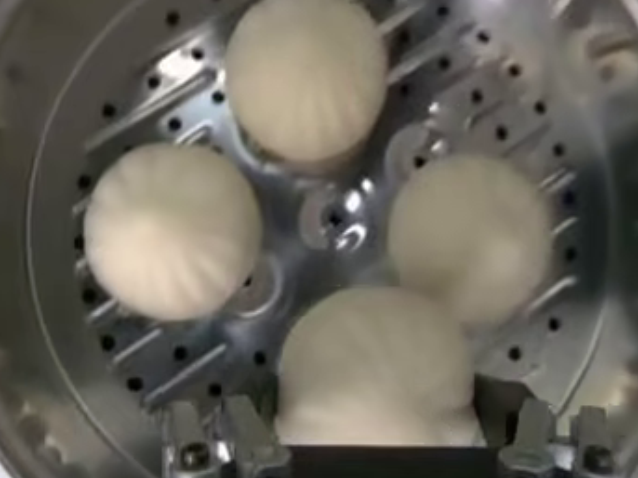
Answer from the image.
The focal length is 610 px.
Query: How wide is the cream-white baozi at (173,216), so I know how far to open the claw in centimeters?
Result: 7.2 cm
Query: Distance of the cream-white baozi at (173,216) from the lens in centimeters?
Result: 24.4 cm
